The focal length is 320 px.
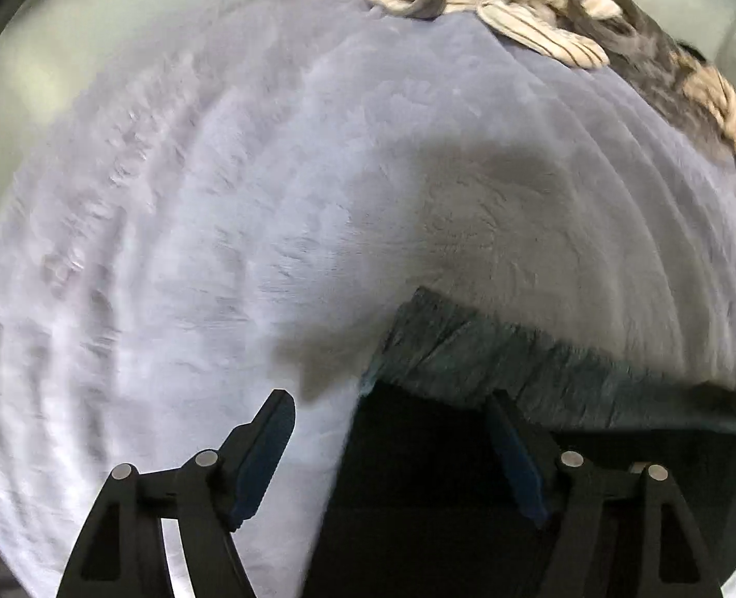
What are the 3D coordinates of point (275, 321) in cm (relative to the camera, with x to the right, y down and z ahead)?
(-4.0, 0.9, 13.2)

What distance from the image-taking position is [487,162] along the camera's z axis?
0.163 metres

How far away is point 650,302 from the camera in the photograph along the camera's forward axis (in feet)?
0.451

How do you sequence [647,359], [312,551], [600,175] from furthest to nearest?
[600,175] > [647,359] > [312,551]

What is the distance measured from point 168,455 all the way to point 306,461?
0.067 metres

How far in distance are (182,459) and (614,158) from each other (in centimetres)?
33.5

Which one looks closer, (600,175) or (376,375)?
(376,375)

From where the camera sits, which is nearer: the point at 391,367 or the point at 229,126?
the point at 391,367

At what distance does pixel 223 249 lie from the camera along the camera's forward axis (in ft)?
0.467

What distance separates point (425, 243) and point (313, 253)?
0.167ft

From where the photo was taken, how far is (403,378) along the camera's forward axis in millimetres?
122

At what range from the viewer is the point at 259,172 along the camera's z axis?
15.8 centimetres

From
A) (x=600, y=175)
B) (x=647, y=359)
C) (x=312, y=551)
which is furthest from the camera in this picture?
(x=600, y=175)

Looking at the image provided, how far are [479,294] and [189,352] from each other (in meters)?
0.133

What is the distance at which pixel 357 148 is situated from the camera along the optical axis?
0.537 feet

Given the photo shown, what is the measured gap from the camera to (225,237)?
5.68 inches

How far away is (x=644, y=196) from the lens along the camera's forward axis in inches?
6.54

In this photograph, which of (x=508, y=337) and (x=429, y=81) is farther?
(x=429, y=81)

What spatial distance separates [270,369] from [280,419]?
0.101 ft

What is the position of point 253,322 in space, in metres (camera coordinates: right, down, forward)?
(-0.049, 0.010, 0.132)

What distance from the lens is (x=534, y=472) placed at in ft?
0.208

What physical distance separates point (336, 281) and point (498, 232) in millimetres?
83

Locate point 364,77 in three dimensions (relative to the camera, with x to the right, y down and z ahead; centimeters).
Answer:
(-0.5, -16.1, 19.2)
